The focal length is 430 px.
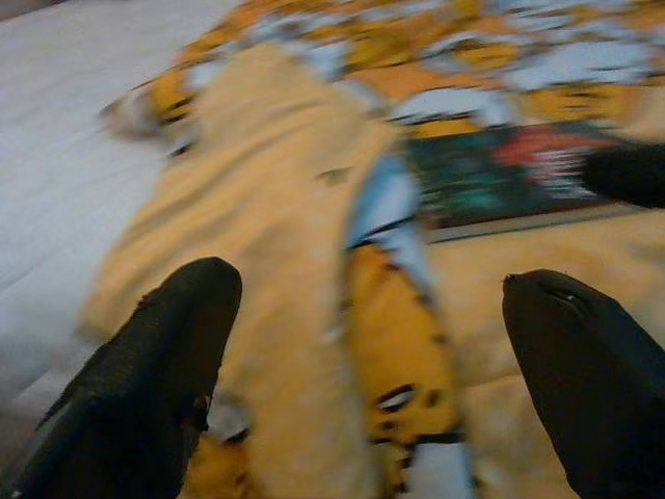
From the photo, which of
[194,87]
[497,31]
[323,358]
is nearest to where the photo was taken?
[323,358]

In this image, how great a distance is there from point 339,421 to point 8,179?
0.494 metres

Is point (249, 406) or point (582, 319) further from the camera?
point (249, 406)

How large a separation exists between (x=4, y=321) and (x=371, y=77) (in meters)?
0.504

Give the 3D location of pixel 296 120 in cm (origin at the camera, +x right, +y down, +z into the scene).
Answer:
(-3.8, -12.3, 39.3)

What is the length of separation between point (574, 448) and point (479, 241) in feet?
0.906

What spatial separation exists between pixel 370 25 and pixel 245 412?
0.720m

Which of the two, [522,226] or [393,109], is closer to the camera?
[522,226]

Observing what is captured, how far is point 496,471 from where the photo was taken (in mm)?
285

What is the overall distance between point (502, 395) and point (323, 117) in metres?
0.276

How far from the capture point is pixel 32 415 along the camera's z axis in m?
0.400

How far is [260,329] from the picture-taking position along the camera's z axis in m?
0.294

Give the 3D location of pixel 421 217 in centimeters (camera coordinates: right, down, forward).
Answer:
(6.9, -2.8, 34.9)

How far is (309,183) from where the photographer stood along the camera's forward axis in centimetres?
32.3

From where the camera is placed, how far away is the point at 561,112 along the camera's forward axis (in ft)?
1.518

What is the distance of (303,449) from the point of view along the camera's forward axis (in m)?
0.274

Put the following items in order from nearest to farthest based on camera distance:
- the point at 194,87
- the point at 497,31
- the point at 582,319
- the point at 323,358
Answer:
1. the point at 582,319
2. the point at 323,358
3. the point at 194,87
4. the point at 497,31

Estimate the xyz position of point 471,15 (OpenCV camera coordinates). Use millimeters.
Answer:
(240, -425, 753)

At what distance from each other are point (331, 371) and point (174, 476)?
20.3cm

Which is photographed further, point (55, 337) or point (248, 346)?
point (55, 337)

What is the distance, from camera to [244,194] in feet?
1.146

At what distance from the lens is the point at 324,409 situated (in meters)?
0.268

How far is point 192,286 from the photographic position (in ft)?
0.264
